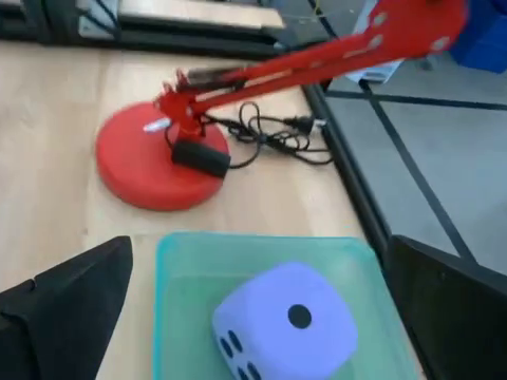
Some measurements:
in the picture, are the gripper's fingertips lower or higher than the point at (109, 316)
higher
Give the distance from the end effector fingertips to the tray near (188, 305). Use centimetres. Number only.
21.1
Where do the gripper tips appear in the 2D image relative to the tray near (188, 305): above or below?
above
